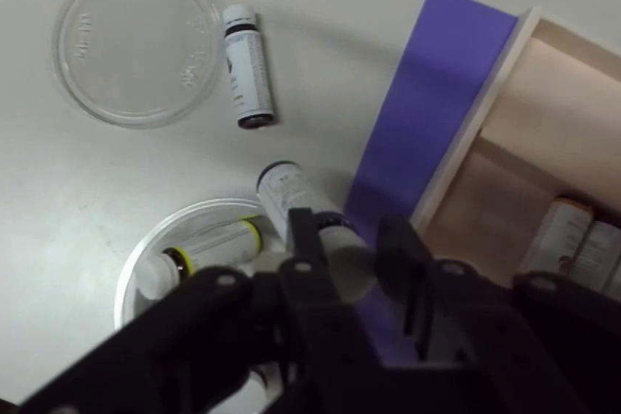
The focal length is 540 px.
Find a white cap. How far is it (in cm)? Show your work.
Pixel: (156, 270)
Opposite edges: (138, 285), (176, 266)
Size in pixels = sqrt((176 - 138)**2 + (285 - 266)**2) = 42 px
Physical size ~ 2.1 cm
Depth = focal length * physical size / size in pixels = 540 * 2.1 / 42 = 27.0 cm
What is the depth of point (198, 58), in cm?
36.5
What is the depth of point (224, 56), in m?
0.36
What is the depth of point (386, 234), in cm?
16.1
